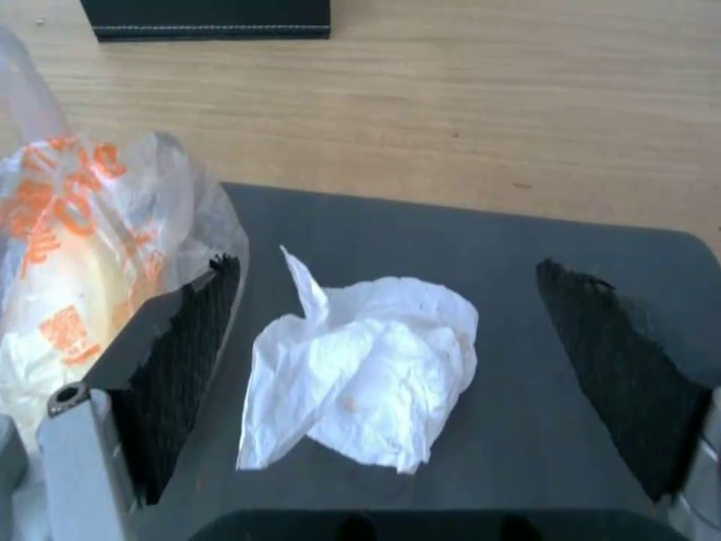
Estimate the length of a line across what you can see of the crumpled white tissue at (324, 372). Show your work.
Actual size ≈ 8.1 cm
Endpoints: (253, 355), (455, 404)
Size in the image = √((455 - 253)² + (404 - 355)²) = 208 px
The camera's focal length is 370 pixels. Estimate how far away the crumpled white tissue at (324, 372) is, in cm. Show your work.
Distance from the camera = focal length × actual size / size in the image = 370 × 8.1 / 208 = 14.4 cm
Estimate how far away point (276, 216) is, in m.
0.227
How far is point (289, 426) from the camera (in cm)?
12.3
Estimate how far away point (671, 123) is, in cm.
28.9
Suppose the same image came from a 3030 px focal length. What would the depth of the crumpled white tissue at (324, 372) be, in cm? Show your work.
Distance from the camera = focal length × actual size / size in the image = 3030 × 8.1 / 208 = 118.0 cm
